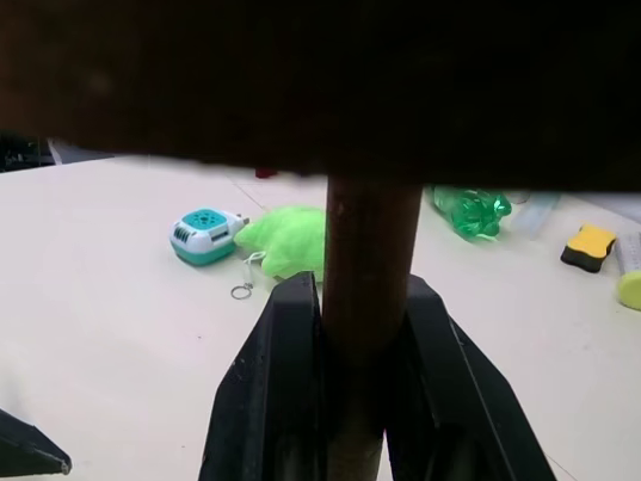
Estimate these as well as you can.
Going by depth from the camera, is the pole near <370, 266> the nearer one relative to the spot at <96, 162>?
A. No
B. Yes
B
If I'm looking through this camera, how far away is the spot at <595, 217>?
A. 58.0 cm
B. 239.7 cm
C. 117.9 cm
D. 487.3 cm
A
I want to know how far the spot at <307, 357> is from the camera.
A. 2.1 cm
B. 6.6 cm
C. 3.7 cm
B
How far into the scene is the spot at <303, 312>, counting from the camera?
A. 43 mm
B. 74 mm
B
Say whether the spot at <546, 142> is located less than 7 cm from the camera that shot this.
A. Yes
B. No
A
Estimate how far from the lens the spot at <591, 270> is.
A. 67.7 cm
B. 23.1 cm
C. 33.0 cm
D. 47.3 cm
D
